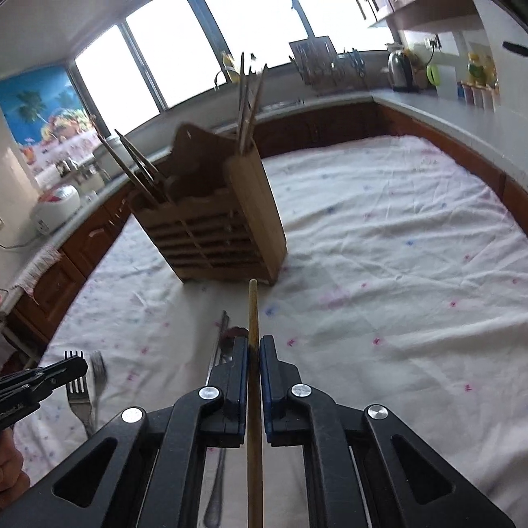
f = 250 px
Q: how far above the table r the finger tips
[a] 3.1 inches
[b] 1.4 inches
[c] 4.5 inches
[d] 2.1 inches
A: [a]
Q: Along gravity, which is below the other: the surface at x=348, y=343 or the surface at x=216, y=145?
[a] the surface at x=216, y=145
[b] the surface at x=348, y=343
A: [b]
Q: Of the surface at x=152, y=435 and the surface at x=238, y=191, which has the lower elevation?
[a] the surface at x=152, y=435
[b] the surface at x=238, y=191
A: [b]
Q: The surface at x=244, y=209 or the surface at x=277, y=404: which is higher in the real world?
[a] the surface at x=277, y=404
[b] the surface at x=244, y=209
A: [a]
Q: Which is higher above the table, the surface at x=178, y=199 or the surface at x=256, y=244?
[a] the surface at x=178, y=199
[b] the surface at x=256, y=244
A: [a]
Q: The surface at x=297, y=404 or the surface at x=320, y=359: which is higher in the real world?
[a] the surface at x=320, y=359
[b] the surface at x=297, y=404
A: [b]
